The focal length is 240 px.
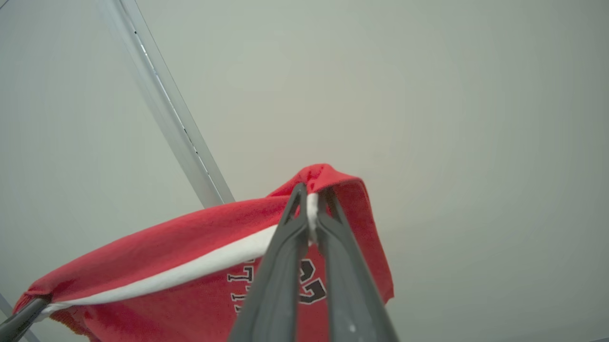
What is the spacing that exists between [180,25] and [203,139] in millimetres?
218

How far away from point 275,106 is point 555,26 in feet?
1.556

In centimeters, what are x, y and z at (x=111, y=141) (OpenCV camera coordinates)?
(-44.0, -6.7, 52.5)

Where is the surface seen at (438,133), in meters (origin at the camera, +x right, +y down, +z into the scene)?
(0.240, -0.066, 0.414)

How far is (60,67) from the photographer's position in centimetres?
49.1

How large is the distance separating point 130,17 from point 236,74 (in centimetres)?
24.7

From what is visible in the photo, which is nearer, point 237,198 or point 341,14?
point 341,14

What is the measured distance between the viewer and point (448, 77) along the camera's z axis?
387 mm

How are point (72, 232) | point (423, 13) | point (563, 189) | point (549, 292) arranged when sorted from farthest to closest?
point (72, 232) > point (549, 292) > point (563, 189) > point (423, 13)

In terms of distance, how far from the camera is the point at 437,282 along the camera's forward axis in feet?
1.616

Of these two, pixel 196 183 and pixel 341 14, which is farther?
pixel 196 183

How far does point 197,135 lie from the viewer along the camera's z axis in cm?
48.9

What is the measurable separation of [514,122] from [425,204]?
20.4cm

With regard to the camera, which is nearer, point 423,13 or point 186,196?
point 423,13

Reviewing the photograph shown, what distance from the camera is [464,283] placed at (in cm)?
48.5

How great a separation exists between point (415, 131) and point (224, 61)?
37.2cm

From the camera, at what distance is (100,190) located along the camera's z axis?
1.853 feet

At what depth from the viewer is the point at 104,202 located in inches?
22.53

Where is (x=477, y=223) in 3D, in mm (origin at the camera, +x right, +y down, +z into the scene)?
(336, 101, 446)

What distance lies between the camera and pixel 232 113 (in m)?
0.461

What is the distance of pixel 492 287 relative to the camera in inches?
18.83

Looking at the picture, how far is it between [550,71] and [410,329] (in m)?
0.582

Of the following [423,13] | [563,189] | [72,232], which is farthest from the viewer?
[72,232]
